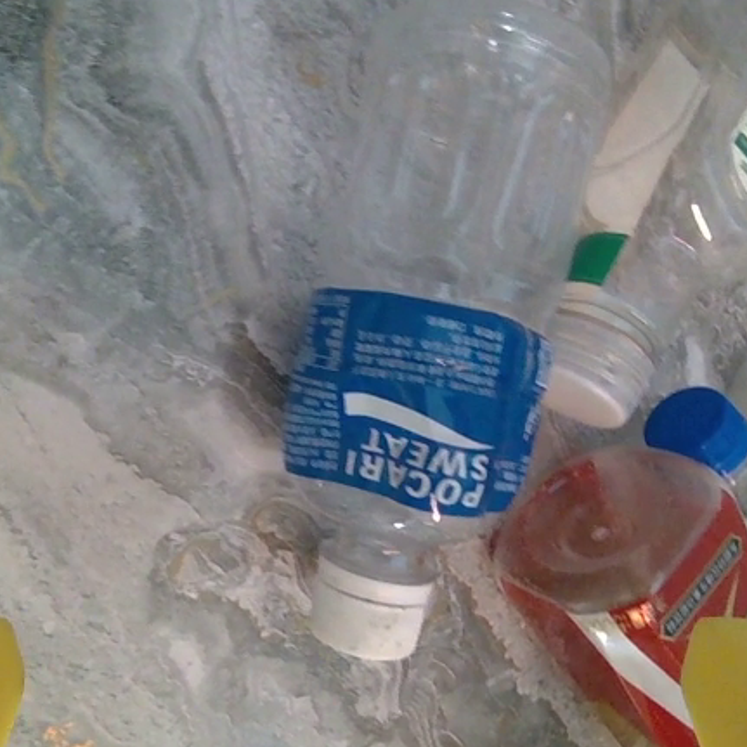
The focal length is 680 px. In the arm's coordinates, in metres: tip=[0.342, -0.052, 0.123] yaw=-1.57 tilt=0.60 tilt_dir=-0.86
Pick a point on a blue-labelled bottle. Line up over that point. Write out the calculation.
Blue-labelled bottle: pixel (418, 409)
Going straight down, the gripper lands at: (171, 504)
Offset right in the image: about 0.042 m
Offset up in the image: about 0.029 m
Image right, in the arm's axes = (cos(yaw), sin(yaw)) = (cos(-1.57), sin(-1.57)) = (0.001, -1.000)
Image up, in the arm's axes = (-sin(yaw), cos(yaw)) = (1.000, 0.001)
Move = offset right * image right + offset up * image up = 0.042 * (0.001, -1.000) + 0.029 * (1.000, 0.001) = (0.029, -0.042) m
Goal = tip + move = (0.342, -0.052) + (0.029, -0.042) = (0.371, -0.094) m
Distance to move = sqrt(0.029^2 + (-0.042)^2) = 0.051 m
Lined up already (within 0.02 m)? 0.051 >= 0.02, so no
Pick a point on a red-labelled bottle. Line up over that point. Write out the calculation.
Red-labelled bottle: pixel (628, 583)
Going straight down, the gripper lands at: (171, 504)
Offset right in the image: about 0.113 m
Offset up in the image: about -0.022 m
Image right, in the arm's axes = (cos(yaw), sin(yaw)) = (cos(-1.57), sin(-1.57)) = (0.001, -1.000)
Image up, in the arm's axes = (-sin(yaw), cos(yaw)) = (1.000, 0.001)
Move = offset right * image right + offset up * image up = 0.113 * (0.001, -1.000) + (-0.022) * (1.000, 0.001) = (-0.022, -0.113) m
Goal = tip + move = (0.342, -0.052) + (-0.022, -0.113) = (0.320, -0.165) m
Distance to move = sqrt((-0.022)^2 + (-0.113)^2) = 0.115 m
Lined up already (within 0.02 m)? 0.115 >= 0.02, so no
